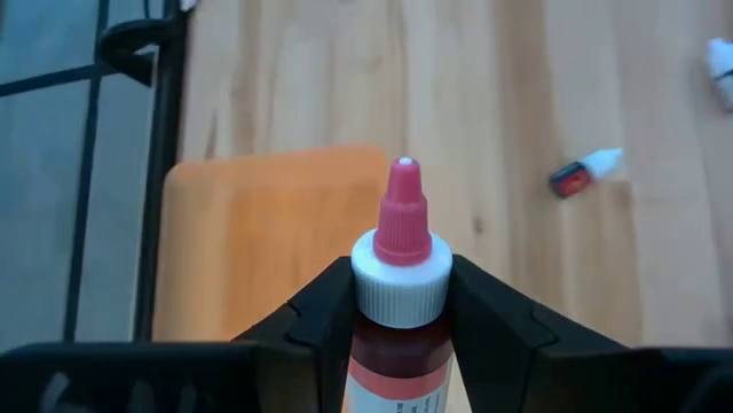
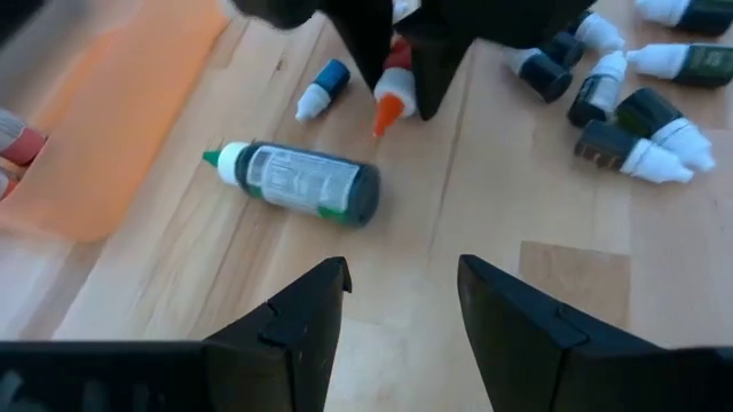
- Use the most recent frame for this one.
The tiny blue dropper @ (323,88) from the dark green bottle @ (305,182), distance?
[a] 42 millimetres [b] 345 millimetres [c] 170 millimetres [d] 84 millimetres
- d
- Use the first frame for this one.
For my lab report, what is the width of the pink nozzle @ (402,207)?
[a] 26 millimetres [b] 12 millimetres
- b
